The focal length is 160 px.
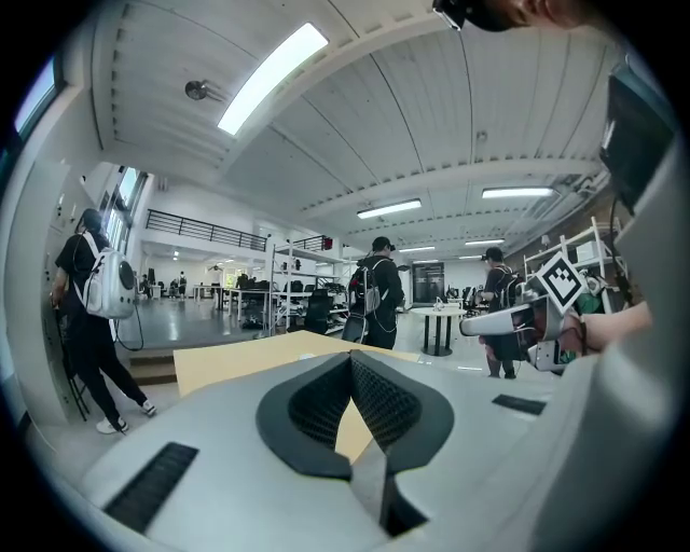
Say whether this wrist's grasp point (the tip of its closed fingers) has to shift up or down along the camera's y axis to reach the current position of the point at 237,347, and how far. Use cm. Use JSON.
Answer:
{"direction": "down", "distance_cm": 38.7}

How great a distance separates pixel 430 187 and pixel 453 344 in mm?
2909

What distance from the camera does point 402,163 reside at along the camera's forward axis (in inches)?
75.12

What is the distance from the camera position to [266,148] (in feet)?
5.289

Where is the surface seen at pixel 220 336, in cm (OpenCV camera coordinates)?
(-201.2, 97.8, 210.7)

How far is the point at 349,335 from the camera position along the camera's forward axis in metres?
1.402

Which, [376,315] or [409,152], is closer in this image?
[376,315]

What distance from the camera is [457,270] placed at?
216.68 inches

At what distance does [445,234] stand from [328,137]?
14.683ft

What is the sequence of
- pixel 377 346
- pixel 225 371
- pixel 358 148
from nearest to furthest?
pixel 225 371 < pixel 377 346 < pixel 358 148

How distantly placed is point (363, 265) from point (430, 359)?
202.2 cm

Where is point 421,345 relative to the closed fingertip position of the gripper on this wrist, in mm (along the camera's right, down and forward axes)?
(1429, 1316, 2757)

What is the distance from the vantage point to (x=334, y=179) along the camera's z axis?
2.344m

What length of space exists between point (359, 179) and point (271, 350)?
8.291 ft

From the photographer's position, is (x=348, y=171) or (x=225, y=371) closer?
(x=225, y=371)

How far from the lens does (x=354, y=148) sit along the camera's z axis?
5.571 feet

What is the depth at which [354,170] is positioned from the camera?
2.133 metres

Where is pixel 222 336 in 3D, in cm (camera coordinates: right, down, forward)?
(-198.6, 98.2, 212.8)

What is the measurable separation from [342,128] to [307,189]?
1358 millimetres

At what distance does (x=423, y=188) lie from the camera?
2155 mm

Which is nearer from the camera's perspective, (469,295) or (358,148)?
(358,148)

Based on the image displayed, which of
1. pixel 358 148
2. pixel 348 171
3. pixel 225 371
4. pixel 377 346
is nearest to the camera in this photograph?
pixel 225 371

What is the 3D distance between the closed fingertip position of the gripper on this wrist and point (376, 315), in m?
1.262

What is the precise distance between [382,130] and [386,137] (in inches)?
4.37

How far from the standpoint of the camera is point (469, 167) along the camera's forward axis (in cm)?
168.8

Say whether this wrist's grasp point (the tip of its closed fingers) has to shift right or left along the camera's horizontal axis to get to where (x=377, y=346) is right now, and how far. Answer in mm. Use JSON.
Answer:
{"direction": "right", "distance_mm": 255}

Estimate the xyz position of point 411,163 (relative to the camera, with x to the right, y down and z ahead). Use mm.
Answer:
(880, -1545, 1889)
